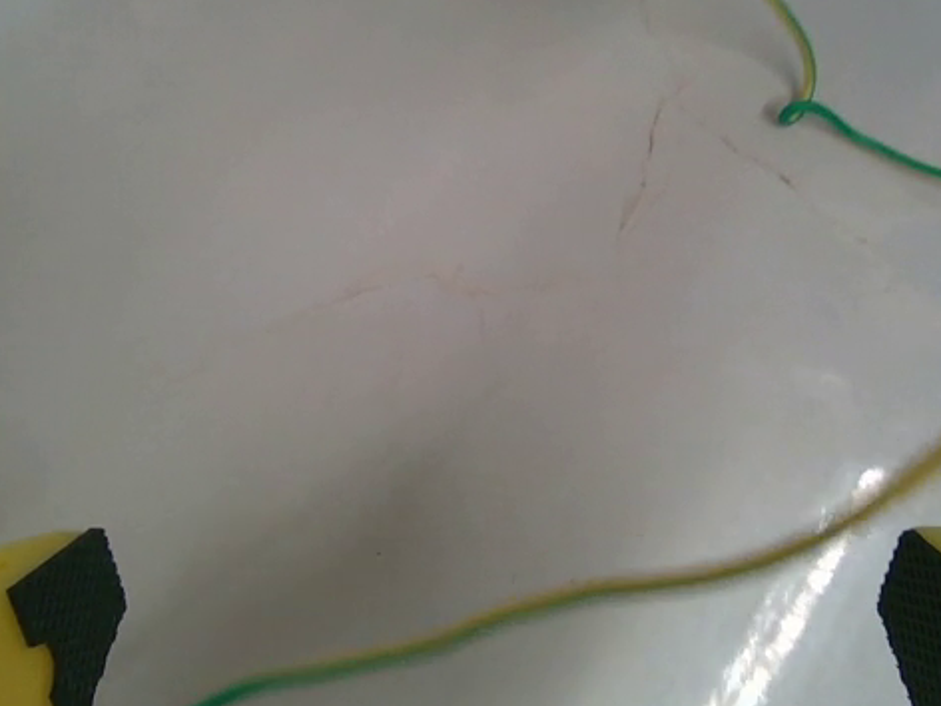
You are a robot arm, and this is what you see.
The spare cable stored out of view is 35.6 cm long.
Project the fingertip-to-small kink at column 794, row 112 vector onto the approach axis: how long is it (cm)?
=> ~12.6 centimetres
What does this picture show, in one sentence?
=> It shows green and yellow wire or cord lying over a pale, marked surface, with the tips of a gripper at the lower edges.
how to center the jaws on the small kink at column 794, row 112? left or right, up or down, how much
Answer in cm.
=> Right: 7.5 centimetres, then up: 2.5 centimetres
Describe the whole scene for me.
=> A pale grey-white surface with faint reddish-brown scratches or marks fills most of the view. A thin green and yellow wire or cord crosses the lower part, and another stretch with a small loop is at the upper right. Yellow and black gripper fingers show at the lower left and lower right edges.
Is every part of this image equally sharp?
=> No, the image is rather soft, and the strand running across the lower part is noticeably blurred.
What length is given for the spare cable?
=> 35.6 cm
